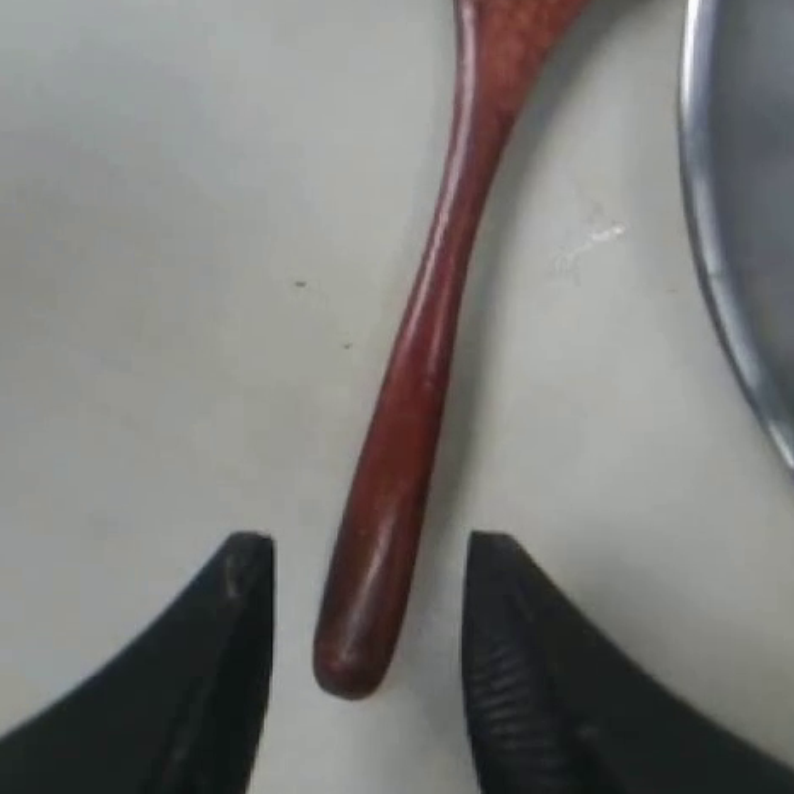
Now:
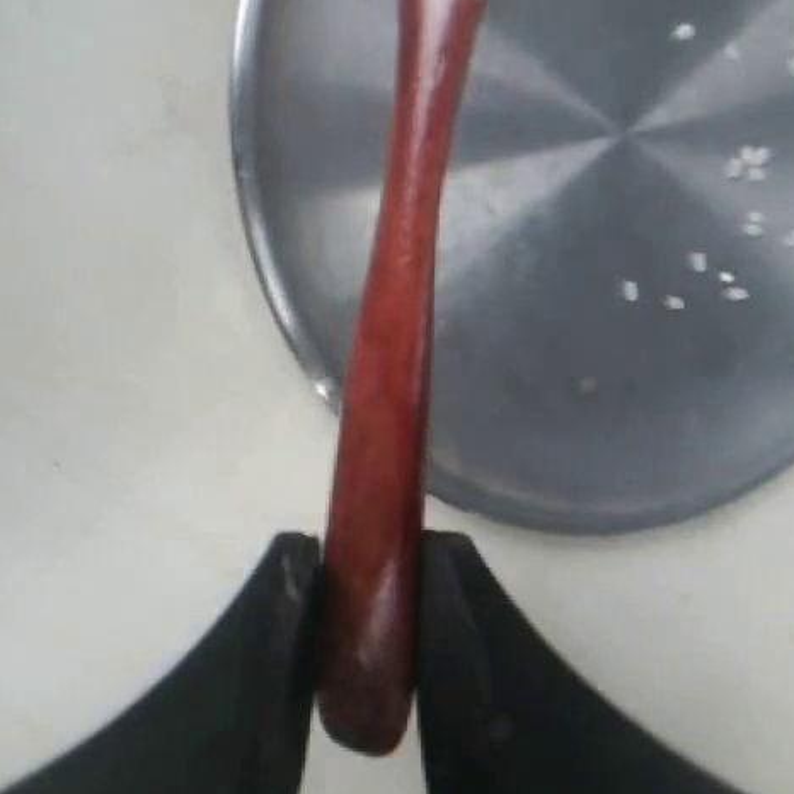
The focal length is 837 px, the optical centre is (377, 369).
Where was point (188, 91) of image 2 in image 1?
[614, 193]
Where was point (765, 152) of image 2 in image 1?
out of view
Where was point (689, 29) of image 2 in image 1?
out of view
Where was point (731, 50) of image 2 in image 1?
out of view
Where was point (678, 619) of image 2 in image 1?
out of view
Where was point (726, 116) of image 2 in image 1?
out of view
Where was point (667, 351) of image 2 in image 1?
out of view
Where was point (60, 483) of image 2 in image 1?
hidden
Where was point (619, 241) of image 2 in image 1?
out of view
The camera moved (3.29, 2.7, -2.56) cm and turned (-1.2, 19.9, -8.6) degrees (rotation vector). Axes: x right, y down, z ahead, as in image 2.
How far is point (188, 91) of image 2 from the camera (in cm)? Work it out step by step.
In image 1: (614, 193)
Lens distortion: small
With the camera's turn undone = (614, 193) rotated by (1.2, -19.9, 8.6) degrees = (342, 197)
Shift in x = 342 − 188 = 154 px
Pixels from centre = 342 − 377 = -35 px
Depth = (focal length × move right − pixels from centre × move ahead) ÷ shift = (837 × 3.29 − (-35) × (-2.56)) ÷ 154 = (2753.73 − 89.6) ÷ 154 = 2664.13 ÷ 154 = 17.3 cm
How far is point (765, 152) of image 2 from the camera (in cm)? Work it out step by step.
In image 1: out of view, so can't triangulate
Depth by eye ≈ 22.3 cm
